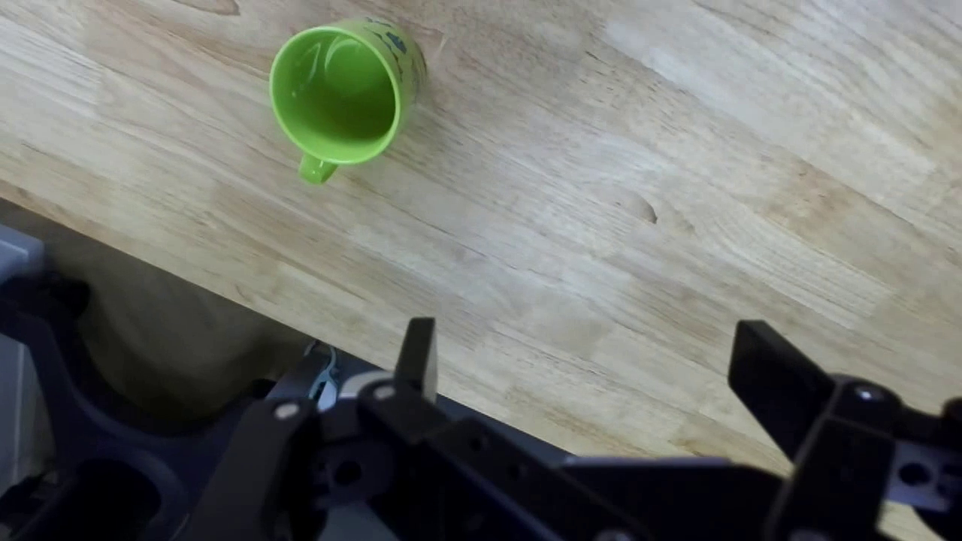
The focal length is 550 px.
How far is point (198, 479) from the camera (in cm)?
142.4
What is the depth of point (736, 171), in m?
0.45
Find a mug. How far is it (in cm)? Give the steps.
Pixel: (349, 70)
Opposite edges: (278, 121), (424, 60)
Apparent size = √((424 − 278)² + (121 − 60)²) = 158 px
Physical size ≈ 11.6 cm
Distance = focal length × physical size / apparent size = 550 × 11.6 / 158 = 40.4 cm
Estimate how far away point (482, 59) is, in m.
0.42
